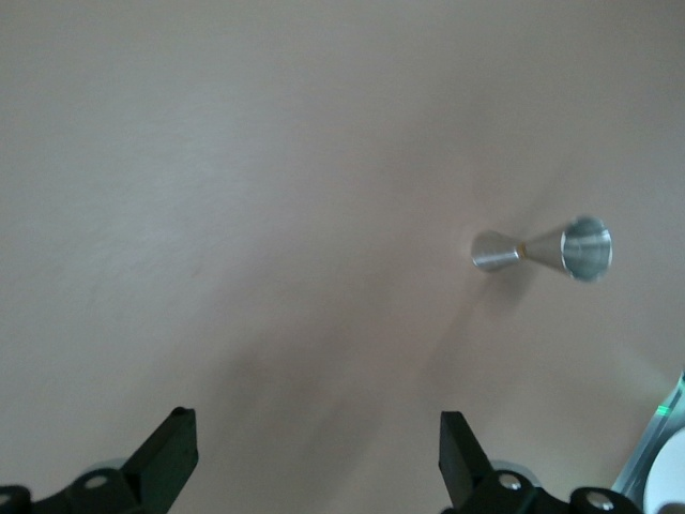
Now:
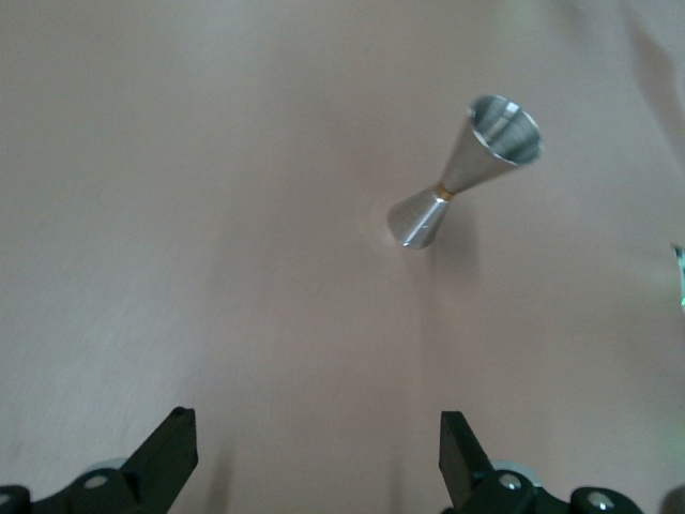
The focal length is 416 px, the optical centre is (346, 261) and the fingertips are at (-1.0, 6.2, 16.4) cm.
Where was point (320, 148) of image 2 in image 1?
[456, 159]
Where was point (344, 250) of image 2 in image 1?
[430, 246]
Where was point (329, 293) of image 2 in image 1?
[403, 271]
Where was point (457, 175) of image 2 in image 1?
[536, 249]
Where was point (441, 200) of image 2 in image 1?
[516, 255]
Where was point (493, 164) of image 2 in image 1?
[562, 265]
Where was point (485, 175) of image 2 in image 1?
[552, 264]
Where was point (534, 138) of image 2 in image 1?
[602, 267]
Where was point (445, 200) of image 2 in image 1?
[519, 257]
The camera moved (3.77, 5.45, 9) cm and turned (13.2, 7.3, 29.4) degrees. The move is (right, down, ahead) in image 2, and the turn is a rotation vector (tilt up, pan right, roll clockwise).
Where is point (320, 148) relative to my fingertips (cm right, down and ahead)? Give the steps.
Same point in image 1: (456, 159)
Lens distortion: small
Without the rotation = (456, 159) rotated by (-13.2, -7.3, -29.4) degrees = (363, 229)
Shift in y = 229 - 148 = 81 px
Pixels from centre = 229 - 261 = -32 px
Depth = (focal length · move down - pixels from centre · move ahead) / shift = (416 · 5.45 - (-32) · 9) / 81 = (2267.2 - (-288)) / 81 = 2555.2 / 81 = 31.5 cm
Right of the camera = (x - centre x) · depth / focal length = (320 - 346) · 31.5 / 416 = -2.0 cm
Down from the camera = (y - centre y) · depth / focal length = (148 - 261) · 31.5 / 416 = -8.6 cm
Offset = (right, down, depth) - fingertips = (-2.0, -8.6, 31.5) - (-1.0, 6.2, 16.4) = (-1.0, -14.8, 15.1) cm
Between the fingers? no
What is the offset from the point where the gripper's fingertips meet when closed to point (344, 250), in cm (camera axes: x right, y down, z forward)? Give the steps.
Same point in image 1: (430, 246)
Lens distortion: small
Without the rotation = (430, 246) rotated by (-13.2, -7.3, -29.4) degrees = (385, 312)
Shift in y = 312 - 250 = 62 px
Pixels from centre = 312 - 261 = 51 px
Depth = (focal length · move down - pixels from centre · move ahead) / shift = (416 · 5.45 - 51 · 9) / 62 = (2267.2 - 459) / 62 = 1808.2 / 62 = 29.2 cm
Right of the camera = (x - centre x) · depth / focal length = (344 - 346) · 29.2 / 416 = -0.1 cm
Down from the camera = (y - centre y) · depth / focal length = (250 - 261) · 29.2 / 416 = -0.8 cm
Offset = (right, down, depth) - fingertips = (-0.1, -0.8, 29.2) - (-1.0, 6.2, 16.4) = (0.9, -7.0, 12.8) cm
Between the fingers? no
